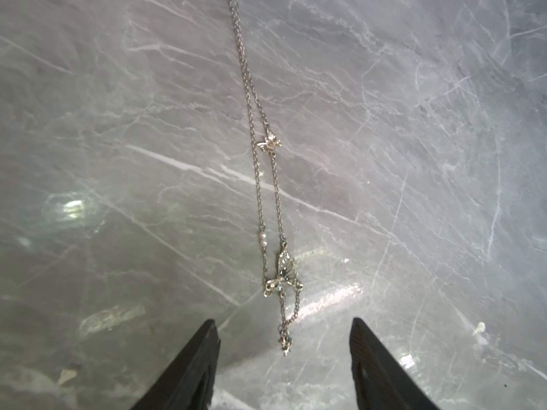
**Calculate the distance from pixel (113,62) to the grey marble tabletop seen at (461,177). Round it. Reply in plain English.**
The direct distance between pixel (113,62) and the grey marble tabletop seen at (461,177) works out to 22 centimeters.

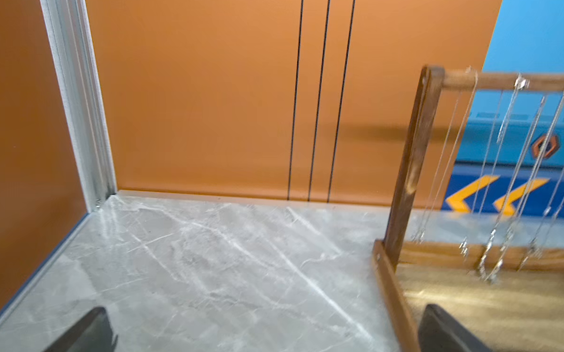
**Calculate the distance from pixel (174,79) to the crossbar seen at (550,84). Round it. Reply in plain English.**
The direct distance between pixel (174,79) and the crossbar seen at (550,84) works out to 47 centimeters.

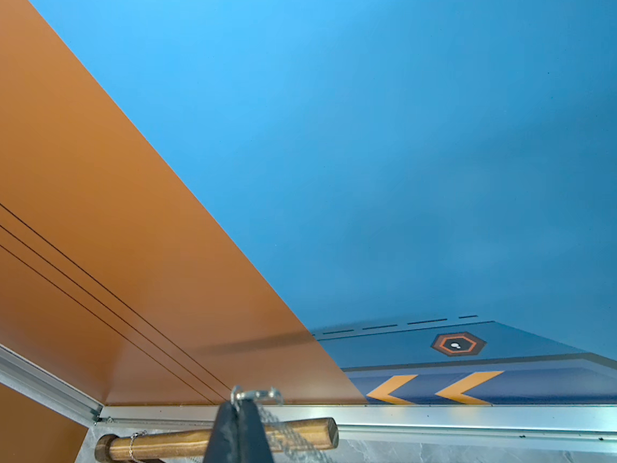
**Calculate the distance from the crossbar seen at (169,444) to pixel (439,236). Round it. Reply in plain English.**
The direct distance between the crossbar seen at (169,444) and pixel (439,236) works out to 27 centimeters.

